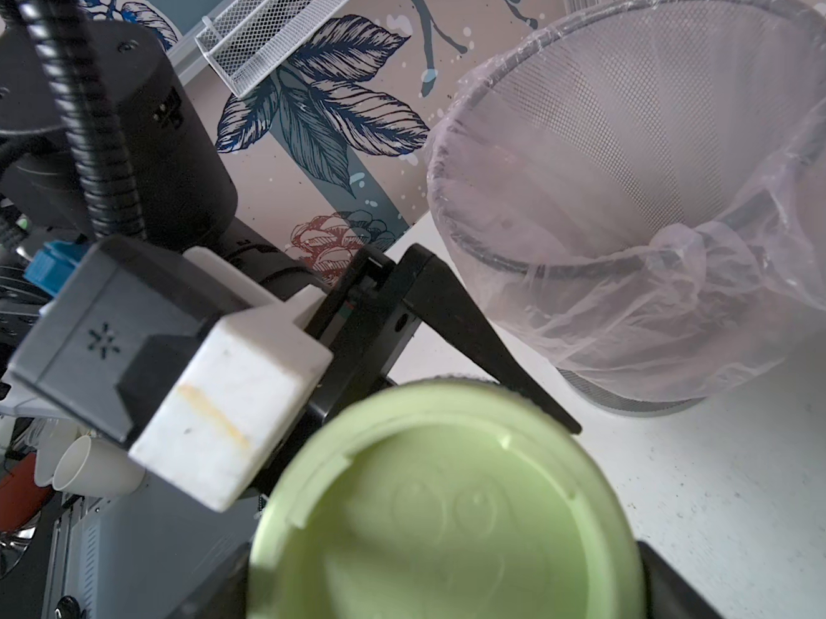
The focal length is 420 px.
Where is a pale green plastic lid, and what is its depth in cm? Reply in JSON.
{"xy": [447, 575], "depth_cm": 9.2}
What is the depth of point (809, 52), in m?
0.224
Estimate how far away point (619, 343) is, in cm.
26.4
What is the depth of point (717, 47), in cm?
28.8
